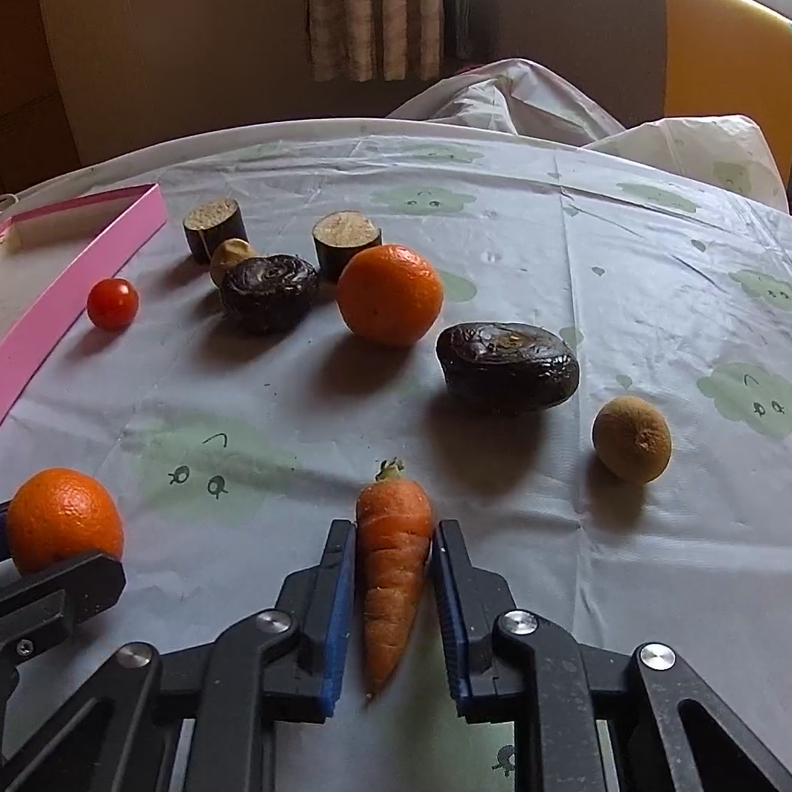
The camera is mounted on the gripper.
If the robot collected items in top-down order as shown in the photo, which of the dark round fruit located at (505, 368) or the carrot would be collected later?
the carrot
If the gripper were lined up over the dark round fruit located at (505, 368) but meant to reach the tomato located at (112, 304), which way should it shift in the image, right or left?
left
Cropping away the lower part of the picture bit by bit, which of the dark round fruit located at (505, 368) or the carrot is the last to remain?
the dark round fruit
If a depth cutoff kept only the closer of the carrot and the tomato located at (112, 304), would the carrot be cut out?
no
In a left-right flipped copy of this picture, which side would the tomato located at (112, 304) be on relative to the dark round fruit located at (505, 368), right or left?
right
